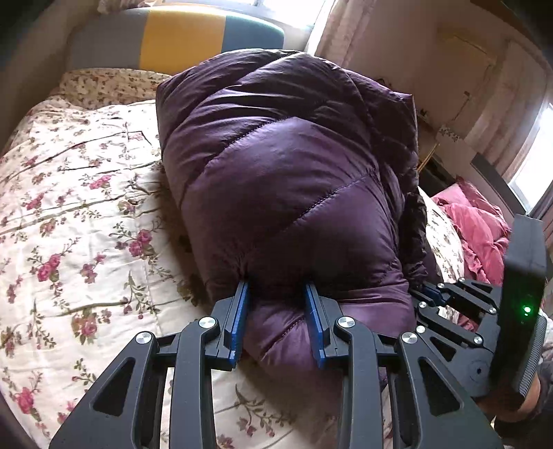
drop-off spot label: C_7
Camera-to-purple puffer jacket at (286, 179) range? Tell me briefly.

4in or so.

Which lies at the greater depth: the surface at (124, 182) or the surface at (323, 221)? Tell me briefly.

The surface at (124, 182) is farther.

Would you say the surface at (436, 292) sits under 3in away from the camera?

No.

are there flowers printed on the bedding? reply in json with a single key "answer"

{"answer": "yes"}

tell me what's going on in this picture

a black gripper with blue-tipped fingers is at a shiny dark purple quilted item on a bed with floral bedding, with windows and curtains in the background.

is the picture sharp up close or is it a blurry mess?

fairly sharp up close

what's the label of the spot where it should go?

C_7

